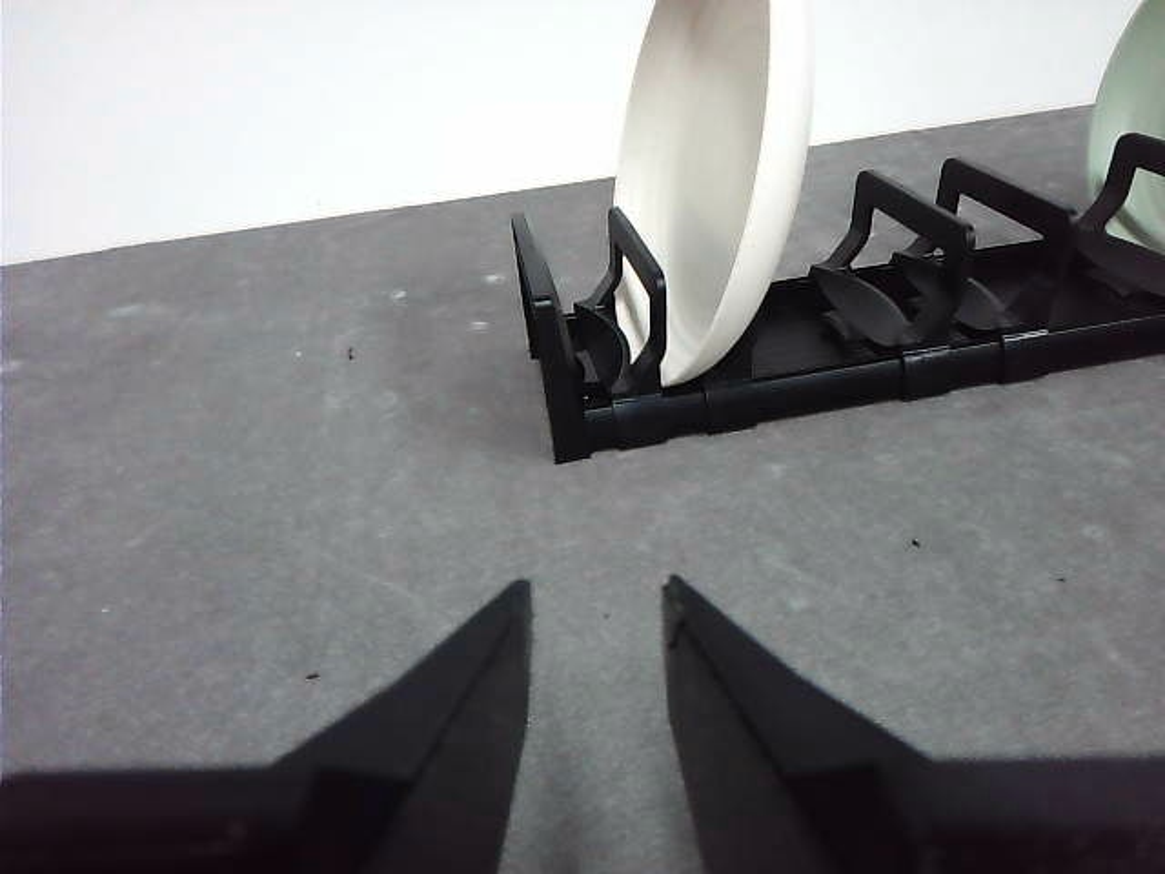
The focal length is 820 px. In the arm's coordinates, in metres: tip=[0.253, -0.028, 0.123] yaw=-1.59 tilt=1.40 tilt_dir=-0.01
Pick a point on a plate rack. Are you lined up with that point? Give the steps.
Plate rack: pixel (763, 390)
Where the gripper would land if lowered straight down: below the picture
Error right in the picture ≈ 0.069 m
Error up in the picture ≈ 0.229 m
Picture right, in the arm's axes = (cos(yaw), sin(yaw)) = (cos(-1.59), sin(-1.59)) = (-0.019, -1.000)
Picture up, in the arm's axes = (-sin(yaw), cos(yaw)) = (1.000, -0.019)
Move = error right × picture right + error up × picture up = 0.069 × (-0.019, -1.000) + 0.229 × (1.000, -0.019) = (0.228, -0.073) m
Target = tip + move = (0.253, -0.028) + (0.228, -0.073) = (0.481, -0.101) m
Distance to move = √(0.228² + (-0.073)²) = 0.239 m
Lined up (within 0.02 m)? 0.239 ≥ 0.02, so no
